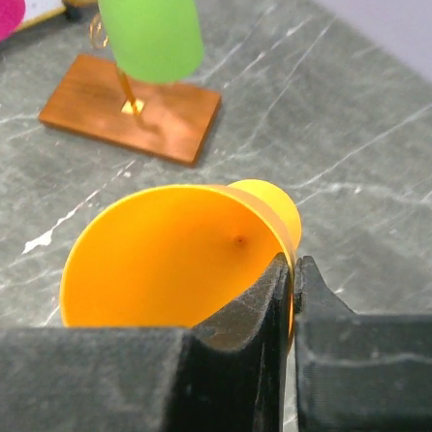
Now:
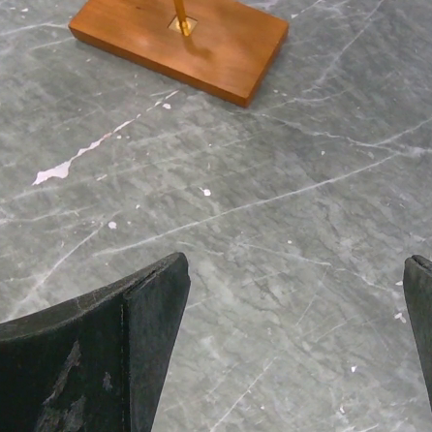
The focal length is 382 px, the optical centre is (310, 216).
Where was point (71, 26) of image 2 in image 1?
[39, 118]
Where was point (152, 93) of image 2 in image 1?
[114, 165]
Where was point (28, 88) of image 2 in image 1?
[9, 173]
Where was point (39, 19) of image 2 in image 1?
[11, 113]
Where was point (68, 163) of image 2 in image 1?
[50, 232]
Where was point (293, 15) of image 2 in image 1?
[225, 85]
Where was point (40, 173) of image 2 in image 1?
[27, 243]
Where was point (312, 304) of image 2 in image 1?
hidden
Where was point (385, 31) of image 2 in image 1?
[302, 89]
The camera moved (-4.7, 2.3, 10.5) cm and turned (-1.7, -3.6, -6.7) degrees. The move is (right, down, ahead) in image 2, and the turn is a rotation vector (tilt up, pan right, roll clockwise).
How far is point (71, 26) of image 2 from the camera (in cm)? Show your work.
Same point in image 1: (39, 118)
Lens distortion: small
Without the rotation = (39, 118) rotated by (1.7, 3.6, 6.7) degrees = (85, 81)
Shift in y = 81 - 26 = 55 px
Pixels from centre = 81 - 216 = -135 px
Depth = (focal length · move down - pixels from centre · move ahead) / shift = (382 · 2.3 - (-135) · 10.5) / 55 = (878.6 - (-1417.5)) / 55 = 2296.1 / 55 = 41.7 cm
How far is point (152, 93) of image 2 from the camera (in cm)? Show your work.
Same point in image 1: (114, 165)
Lens distortion: small
Without the rotation = (114, 165) rotated by (1.7, 3.6, 6.7) degrees = (150, 134)
Shift in y = 134 - 93 = 41 px
Pixels from centre = 134 - 216 = -82 px
Depth = (focal length · move down - pixels from centre · move ahead) / shift = (382 · 2.3 - (-82) · 10.5) / 41 = (878.6 - (-861)) / 41 = 1739.6 / 41 = 42.4 cm
